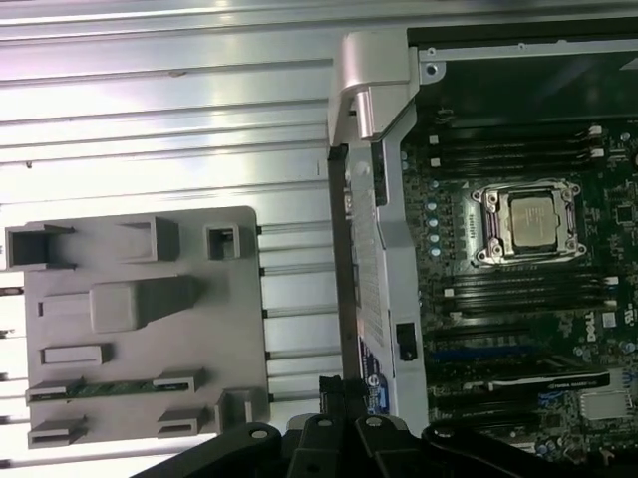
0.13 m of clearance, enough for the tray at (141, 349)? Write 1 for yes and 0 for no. 0
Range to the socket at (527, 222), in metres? 0.355
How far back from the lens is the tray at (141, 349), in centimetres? 36.2
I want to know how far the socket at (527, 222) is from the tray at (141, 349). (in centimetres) 37.1
